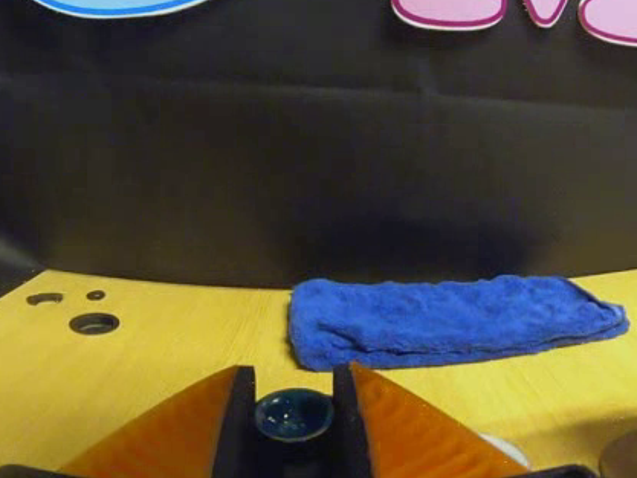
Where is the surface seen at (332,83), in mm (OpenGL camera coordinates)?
(14, 165, -432)

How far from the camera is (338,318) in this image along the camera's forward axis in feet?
1.520

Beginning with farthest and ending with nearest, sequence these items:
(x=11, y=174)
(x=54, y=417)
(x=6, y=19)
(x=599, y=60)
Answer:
(x=11, y=174) > (x=599, y=60) > (x=6, y=19) > (x=54, y=417)

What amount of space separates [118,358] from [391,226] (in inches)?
12.63

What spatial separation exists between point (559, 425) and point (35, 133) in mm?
585

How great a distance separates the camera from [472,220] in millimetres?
520

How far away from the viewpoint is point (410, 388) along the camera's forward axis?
0.395 metres

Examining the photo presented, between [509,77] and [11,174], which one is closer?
[509,77]

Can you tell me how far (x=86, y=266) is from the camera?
0.588m

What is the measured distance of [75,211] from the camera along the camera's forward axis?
20.54 inches

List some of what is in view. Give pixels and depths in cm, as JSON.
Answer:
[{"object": "small dark lid", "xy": [294, 419], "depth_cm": 13.4}]

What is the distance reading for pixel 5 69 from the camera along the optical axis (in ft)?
1.301

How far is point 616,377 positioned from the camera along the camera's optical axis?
1.188 feet

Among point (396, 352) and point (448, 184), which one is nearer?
point (396, 352)

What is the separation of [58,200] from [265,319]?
0.285 m

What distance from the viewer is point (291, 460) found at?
0.121 metres

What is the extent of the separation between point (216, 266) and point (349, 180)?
204mm

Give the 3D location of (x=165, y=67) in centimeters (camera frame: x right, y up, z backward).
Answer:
(-14.6, 18.1, -41.5)
